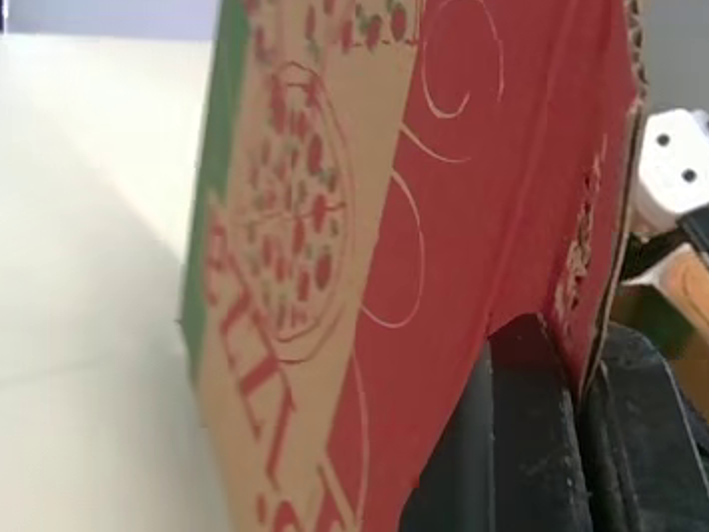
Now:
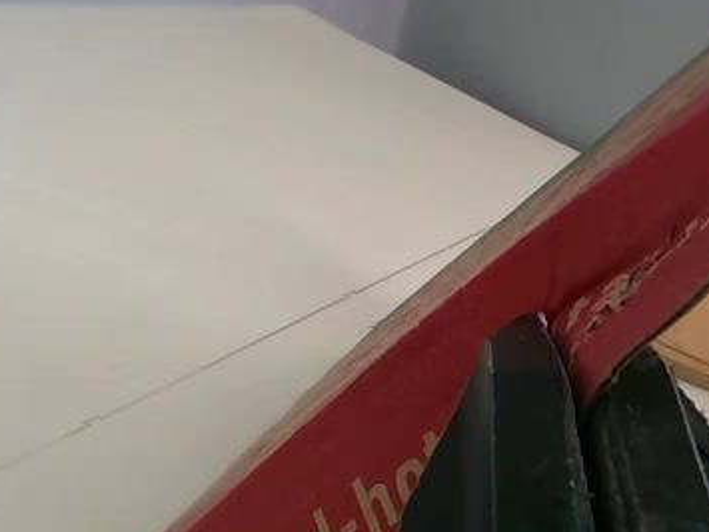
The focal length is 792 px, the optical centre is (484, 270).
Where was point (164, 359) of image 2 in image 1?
hidden
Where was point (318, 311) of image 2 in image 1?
hidden
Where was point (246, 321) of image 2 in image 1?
hidden
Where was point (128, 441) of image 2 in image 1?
hidden
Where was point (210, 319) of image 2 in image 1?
hidden
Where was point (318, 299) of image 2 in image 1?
hidden
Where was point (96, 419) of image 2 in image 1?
hidden
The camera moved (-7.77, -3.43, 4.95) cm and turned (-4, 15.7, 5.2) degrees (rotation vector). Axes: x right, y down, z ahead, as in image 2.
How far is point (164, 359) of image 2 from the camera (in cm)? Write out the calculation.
Same point in image 1: hidden, so can't triangulate
Depth by eye ≈ 31.9 cm
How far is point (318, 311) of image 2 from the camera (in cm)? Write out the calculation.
Same point in image 1: hidden, so can't triangulate
Depth by eye ≈ 38.2 cm
